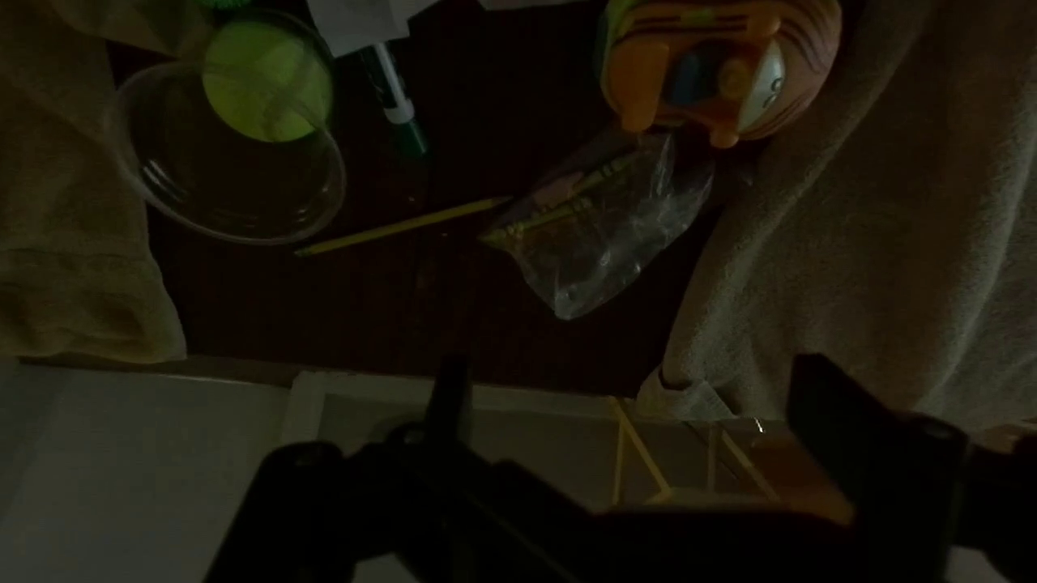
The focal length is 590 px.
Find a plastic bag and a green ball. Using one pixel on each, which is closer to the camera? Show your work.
Plastic bag: at (585, 231), depth ≈ 40.6 cm
Green ball: at (271, 75), depth ≈ 27.7 cm
Compare the depths: 27.7 < 40.6
Closer: green ball
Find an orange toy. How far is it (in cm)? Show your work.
Pixel: (718, 63)
Opposite edges: (600, 74), (827, 74)
Size in the image = 827 - 600 = 227 px
True size ≈ 11.3 cm
Distance from the camera = focal length * true size / size in the image = 590 * 11.3 / 227 = 29.4 cm
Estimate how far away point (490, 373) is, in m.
0.584
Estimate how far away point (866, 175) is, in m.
0.404
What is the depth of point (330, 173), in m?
0.278
